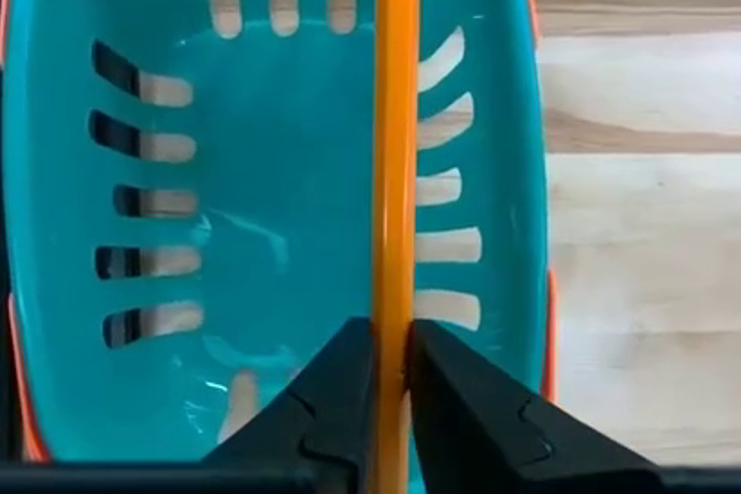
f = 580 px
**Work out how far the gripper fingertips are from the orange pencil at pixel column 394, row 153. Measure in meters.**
0.037 meters

